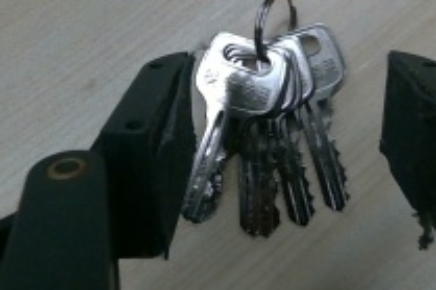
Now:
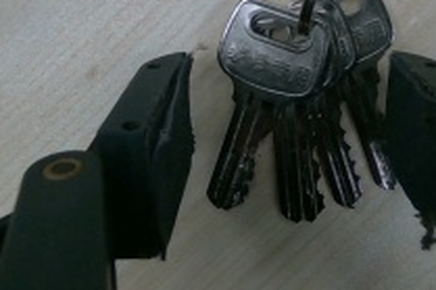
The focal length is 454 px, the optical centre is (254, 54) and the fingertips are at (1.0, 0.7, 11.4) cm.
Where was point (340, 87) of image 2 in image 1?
[298, 113]
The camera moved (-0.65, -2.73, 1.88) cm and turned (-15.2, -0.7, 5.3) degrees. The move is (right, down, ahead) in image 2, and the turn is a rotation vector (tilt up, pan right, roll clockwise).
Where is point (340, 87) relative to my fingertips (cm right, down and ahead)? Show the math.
In image 1: (298, 113)
Lens distortion: small
Corrected for the turn = (298, 113) rotated by (15.2, 0.7, -5.3) degrees = (303, -13)
Parallax in y = -13 - 87 = -100 px
Pixels from centre = -13 - 54 = -67 px
Depth = (focal length × move down - pixels from centre × move ahead) / parallax = (454 × (-2.73) - (-67) × 1.88) / (-100) = (-1239.42 - (-125.96)) / (-100) = -1113.46 / (-100) = 11.1 cm
Right of the camera = (x - centre x) × depth / focal length = (340 - 254) × 11.1 / 454 = 2.1 cm
Down from the camera = (y - centre y) × depth / focal length = (87 - 54) × 11.1 / 454 = 0.8 cm
Offset = (right, down, depth) - fingertips = (2.1, 0.8, 11.1) - (1.0, 0.7, 11.4) = (1.1, 0.1, -0.3) cm
If I closed now, would that point be between the fingertips? yes
